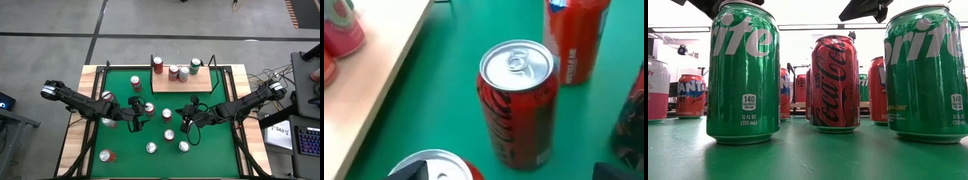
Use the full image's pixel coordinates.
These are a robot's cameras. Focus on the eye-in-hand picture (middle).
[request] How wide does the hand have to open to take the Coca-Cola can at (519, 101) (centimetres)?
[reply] Something like 6 cm.
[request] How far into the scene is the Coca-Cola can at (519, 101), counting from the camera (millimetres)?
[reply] Roughly 179 mm.
